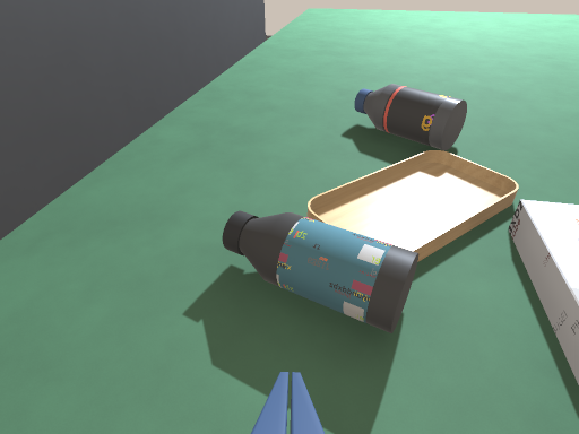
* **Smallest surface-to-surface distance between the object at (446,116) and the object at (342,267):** 22 centimetres
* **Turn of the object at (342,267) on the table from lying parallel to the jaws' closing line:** 28 degrees
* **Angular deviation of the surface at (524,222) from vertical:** 0 degrees
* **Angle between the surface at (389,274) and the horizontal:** 29 degrees
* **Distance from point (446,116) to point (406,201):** 12 centimetres
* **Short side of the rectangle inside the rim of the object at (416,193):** 10 centimetres
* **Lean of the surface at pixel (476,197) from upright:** 90 degrees
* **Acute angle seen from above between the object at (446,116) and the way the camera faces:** 46 degrees
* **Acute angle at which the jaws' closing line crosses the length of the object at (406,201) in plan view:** 37 degrees
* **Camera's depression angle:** 36 degrees
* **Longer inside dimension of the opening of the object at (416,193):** 18 centimetres
